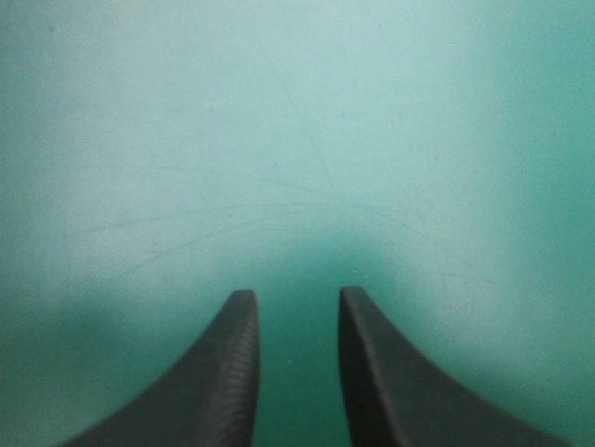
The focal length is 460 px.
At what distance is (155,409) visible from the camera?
0.069m

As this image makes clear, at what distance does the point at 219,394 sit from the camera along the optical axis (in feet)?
0.238

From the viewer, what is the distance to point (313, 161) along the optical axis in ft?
1.039

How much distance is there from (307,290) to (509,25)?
350mm

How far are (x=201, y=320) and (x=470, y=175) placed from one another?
0.262m

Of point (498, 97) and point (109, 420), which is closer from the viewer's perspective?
point (109, 420)

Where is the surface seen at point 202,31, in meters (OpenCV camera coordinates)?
(-0.057, -0.106, 0.288)

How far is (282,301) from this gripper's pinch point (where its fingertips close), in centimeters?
17.2

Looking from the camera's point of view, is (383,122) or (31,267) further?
(383,122)

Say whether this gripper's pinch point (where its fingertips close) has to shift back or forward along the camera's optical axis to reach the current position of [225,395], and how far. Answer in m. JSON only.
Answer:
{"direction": "back", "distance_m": 0.046}

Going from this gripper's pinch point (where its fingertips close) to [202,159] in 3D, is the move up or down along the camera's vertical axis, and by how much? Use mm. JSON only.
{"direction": "up", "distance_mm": 56}

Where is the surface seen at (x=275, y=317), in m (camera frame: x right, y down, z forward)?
(-0.011, 0.072, 0.284)

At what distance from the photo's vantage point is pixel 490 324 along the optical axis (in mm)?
383

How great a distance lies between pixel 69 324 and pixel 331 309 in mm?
157

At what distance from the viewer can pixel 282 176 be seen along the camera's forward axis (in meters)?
0.302

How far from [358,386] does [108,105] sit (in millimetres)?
216

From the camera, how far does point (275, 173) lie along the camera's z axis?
0.983 ft

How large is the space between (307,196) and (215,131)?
0.075 meters

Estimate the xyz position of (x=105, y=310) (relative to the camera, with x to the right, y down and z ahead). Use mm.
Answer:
(-96, 56, 236)

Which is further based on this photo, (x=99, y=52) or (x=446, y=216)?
(x=446, y=216)

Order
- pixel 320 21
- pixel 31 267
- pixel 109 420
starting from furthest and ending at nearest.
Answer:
pixel 320 21 > pixel 31 267 > pixel 109 420

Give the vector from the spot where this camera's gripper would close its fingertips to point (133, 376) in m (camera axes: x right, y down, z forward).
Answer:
(-0.084, 0.059, 0.118)

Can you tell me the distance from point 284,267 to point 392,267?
9.2cm

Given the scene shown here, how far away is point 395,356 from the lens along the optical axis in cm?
8.3

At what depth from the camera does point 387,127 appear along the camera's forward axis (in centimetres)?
35.7

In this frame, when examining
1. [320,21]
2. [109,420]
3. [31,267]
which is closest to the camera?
[109,420]

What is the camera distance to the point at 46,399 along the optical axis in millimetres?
217
